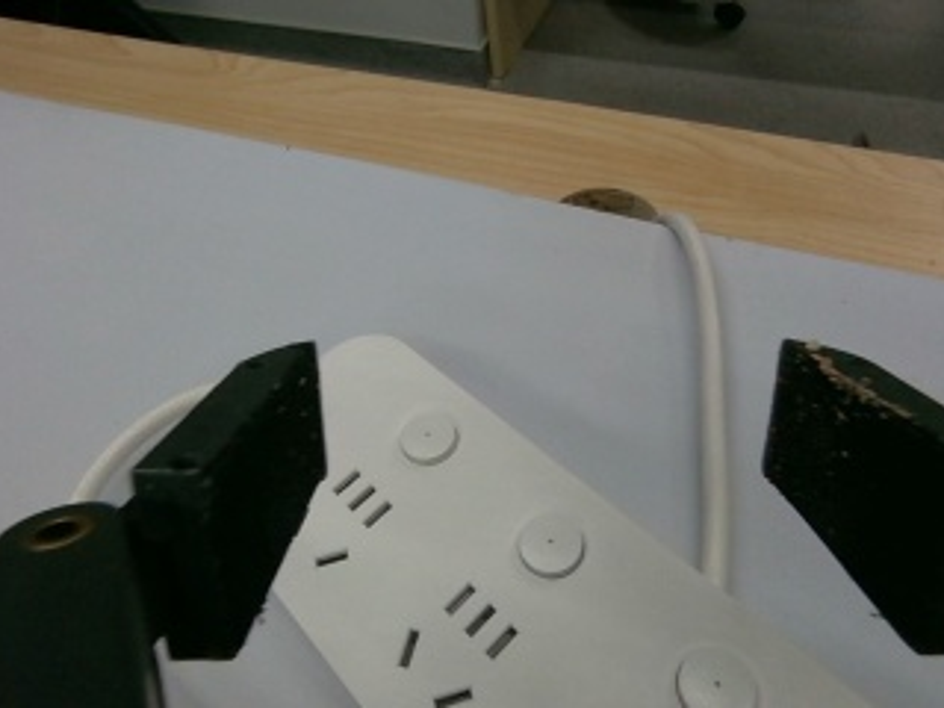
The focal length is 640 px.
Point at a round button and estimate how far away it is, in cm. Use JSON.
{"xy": [553, 538], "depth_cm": 14.1}
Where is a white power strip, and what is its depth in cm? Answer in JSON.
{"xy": [479, 591], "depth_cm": 13.7}
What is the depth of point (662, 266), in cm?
23.7
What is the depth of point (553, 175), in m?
0.307
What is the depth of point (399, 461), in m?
0.161
